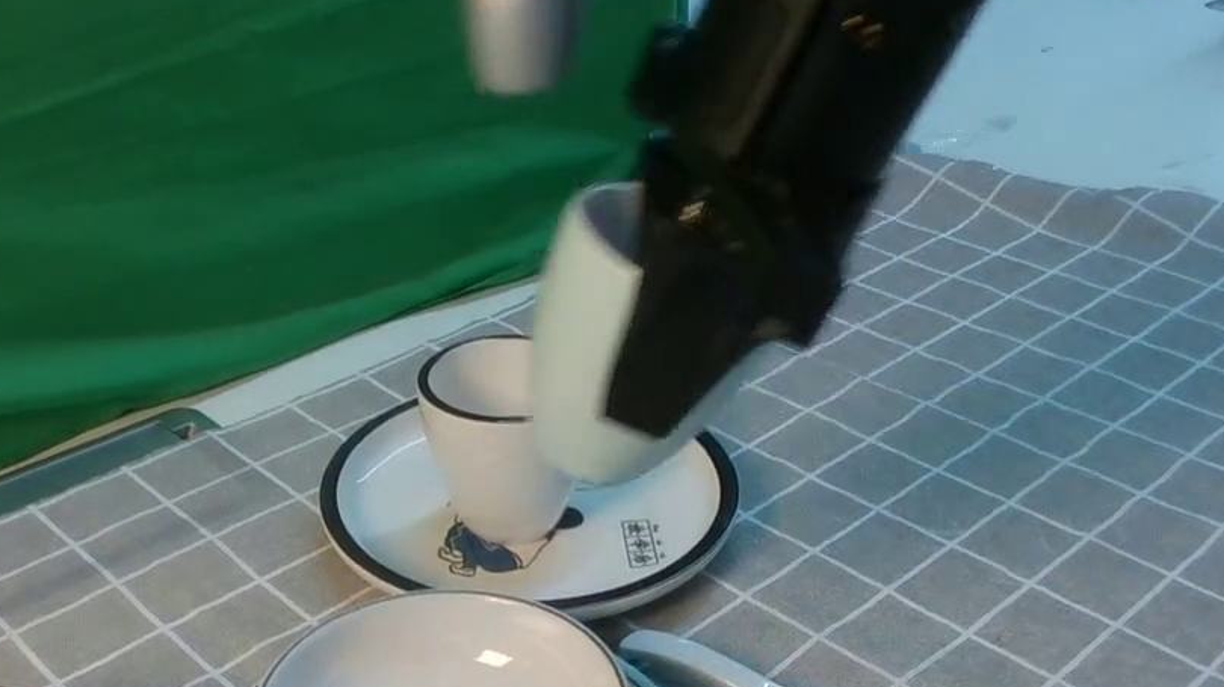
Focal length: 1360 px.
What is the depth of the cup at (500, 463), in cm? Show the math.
Actual size ≈ 9.2 cm
Endpoints: (465, 342), (523, 542)
Size in the image = √((523 - 465)² + (542 - 342)²) = 208 px
Depth = focal length · actual size / size in the image = 1360 · 9.2 / 208 = 60.2 cm
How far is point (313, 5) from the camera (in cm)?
69.9
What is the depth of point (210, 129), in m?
0.686
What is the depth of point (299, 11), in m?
0.695
